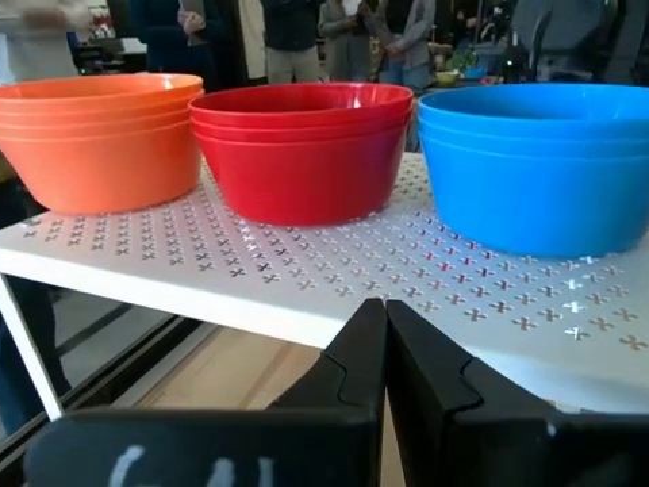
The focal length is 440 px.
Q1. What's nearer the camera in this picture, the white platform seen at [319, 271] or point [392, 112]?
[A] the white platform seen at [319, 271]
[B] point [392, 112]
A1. A

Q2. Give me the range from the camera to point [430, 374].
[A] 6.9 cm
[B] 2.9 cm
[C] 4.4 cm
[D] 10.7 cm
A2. A

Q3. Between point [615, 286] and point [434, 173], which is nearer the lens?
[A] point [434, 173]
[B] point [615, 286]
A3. B

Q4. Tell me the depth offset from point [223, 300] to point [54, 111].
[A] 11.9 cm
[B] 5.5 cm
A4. B

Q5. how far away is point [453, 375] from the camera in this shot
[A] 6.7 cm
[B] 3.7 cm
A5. A

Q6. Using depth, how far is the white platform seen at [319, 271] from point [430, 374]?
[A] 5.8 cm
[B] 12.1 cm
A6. B

